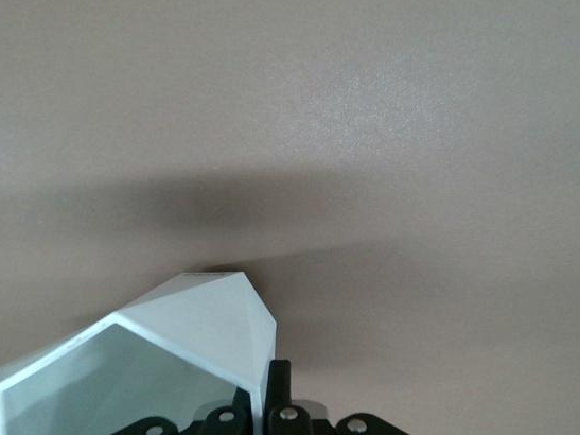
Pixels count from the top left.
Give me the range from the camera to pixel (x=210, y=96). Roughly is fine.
Estimated at 8 inches.
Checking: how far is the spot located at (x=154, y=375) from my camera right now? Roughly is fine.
Looks like 8 inches.
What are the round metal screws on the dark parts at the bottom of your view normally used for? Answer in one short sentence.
They are used to fasten parts together.
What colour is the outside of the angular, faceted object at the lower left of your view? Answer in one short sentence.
It is white.
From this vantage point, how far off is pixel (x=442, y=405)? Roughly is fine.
I'd say 9 inches.
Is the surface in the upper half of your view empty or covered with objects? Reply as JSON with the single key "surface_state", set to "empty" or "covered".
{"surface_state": "empty"}
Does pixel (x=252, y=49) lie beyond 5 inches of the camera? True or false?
true
